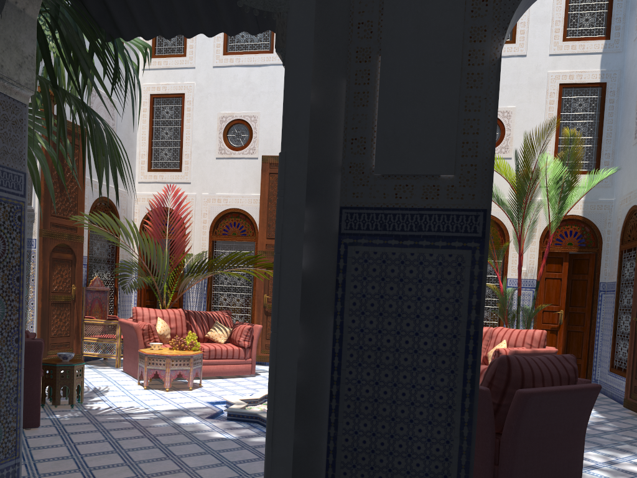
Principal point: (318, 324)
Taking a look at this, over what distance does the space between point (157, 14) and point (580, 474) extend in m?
2.98

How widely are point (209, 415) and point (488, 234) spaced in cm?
274

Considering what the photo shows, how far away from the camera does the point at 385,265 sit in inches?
70.9

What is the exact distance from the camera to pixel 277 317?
5.20 feet

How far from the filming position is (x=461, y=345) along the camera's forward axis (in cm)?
176

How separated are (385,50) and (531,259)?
15.8ft

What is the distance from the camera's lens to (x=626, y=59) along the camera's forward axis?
5.74m

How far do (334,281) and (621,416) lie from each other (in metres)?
3.86

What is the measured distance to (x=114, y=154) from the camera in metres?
2.73

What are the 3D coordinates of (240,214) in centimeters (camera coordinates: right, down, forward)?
(-97, -137, 675)

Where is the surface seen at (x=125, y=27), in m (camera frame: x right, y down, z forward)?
(-0.95, -1.46, 2.67)

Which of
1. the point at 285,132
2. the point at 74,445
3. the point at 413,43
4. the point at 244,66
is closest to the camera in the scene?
the point at 285,132

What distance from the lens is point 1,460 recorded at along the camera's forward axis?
203cm

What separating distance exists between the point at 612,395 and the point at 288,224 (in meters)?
5.07

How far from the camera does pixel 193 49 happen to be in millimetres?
6757

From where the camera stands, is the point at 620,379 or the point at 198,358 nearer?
the point at 198,358

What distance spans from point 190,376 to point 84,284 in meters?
2.17

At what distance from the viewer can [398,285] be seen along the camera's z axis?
1.79 m

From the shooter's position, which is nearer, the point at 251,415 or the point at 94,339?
the point at 251,415

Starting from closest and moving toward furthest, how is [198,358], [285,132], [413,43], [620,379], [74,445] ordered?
[285,132]
[413,43]
[74,445]
[198,358]
[620,379]

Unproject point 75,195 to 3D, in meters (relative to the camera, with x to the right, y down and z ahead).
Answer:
(-2.54, -1.36, 5.69)

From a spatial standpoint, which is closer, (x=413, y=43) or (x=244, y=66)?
(x=413, y=43)

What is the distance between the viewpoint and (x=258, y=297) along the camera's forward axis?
6.61 meters
